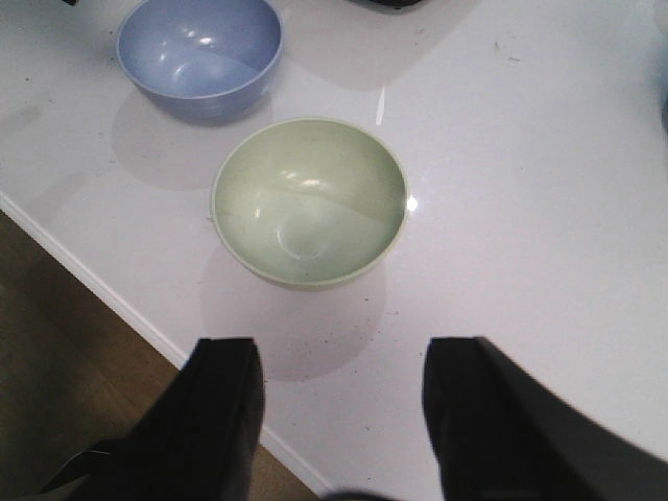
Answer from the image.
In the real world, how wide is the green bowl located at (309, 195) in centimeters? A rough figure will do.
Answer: Around 13 cm.
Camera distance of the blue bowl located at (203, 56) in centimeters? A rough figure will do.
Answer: Around 48 cm.
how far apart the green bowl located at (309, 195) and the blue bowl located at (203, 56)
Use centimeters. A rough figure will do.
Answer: Around 19 cm.
